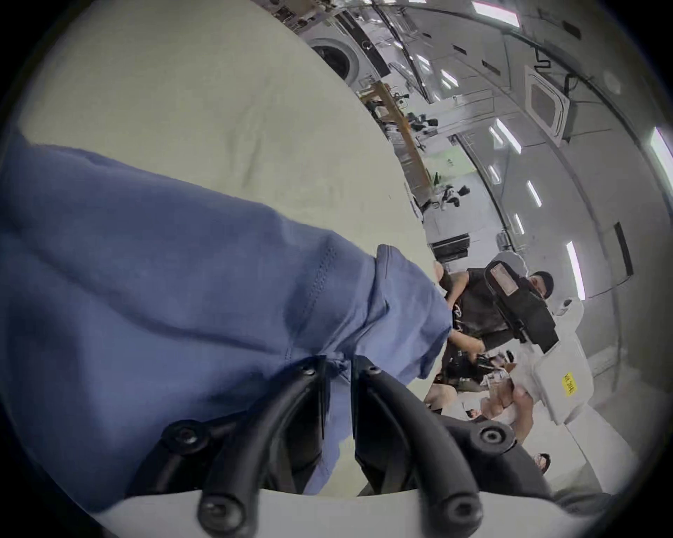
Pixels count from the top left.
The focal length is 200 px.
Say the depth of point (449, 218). 4.43 m
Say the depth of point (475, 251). 6.09 m
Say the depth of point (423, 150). 3.80 m
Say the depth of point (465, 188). 3.39 m
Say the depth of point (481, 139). 5.26 m
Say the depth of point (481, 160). 5.50 m
